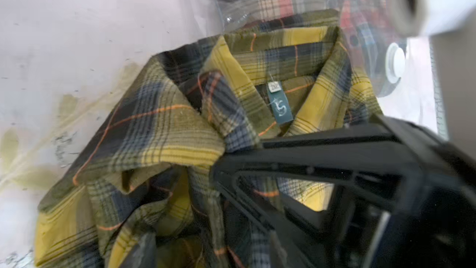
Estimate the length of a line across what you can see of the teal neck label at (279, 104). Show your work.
Actual span: about 4.1 cm
Opposite edges: (272, 81), (285, 124)
Span in pixels = sqrt((285 - 272)^2 + (124 - 81)^2) = 45 px
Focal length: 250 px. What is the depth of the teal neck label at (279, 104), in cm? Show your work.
Depth = focal length * actual span / span in pixels = 250 * 4.1 / 45 = 22.8 cm
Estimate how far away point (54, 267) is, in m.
0.161
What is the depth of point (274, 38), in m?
0.226
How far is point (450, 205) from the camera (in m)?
0.071
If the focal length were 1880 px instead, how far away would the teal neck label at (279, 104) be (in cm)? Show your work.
Depth = focal length * actual span / span in pixels = 1880 * 4.1 / 45 = 171.3 cm
